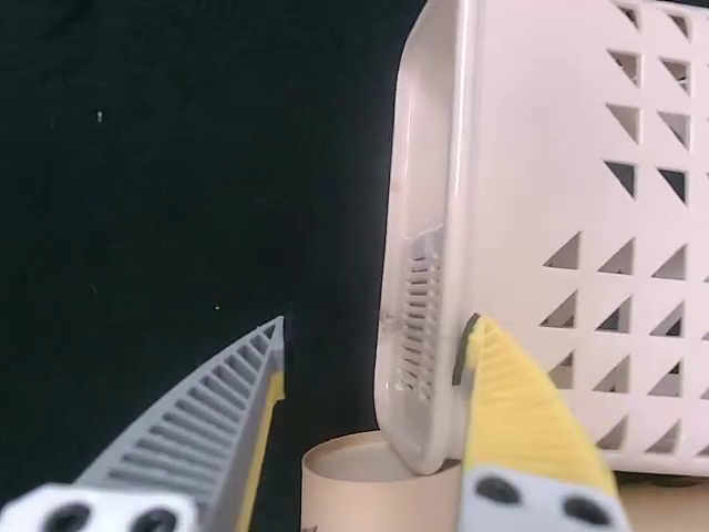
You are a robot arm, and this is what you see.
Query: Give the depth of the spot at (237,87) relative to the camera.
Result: Around 185 millimeters
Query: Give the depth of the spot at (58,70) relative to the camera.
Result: Around 179 millimeters
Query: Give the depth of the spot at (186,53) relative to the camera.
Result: Around 184 millimeters
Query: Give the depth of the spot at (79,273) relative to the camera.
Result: Around 175 millimeters
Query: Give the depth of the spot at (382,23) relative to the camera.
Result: Around 193 millimeters
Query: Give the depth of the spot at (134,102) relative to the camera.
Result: Around 181 millimeters
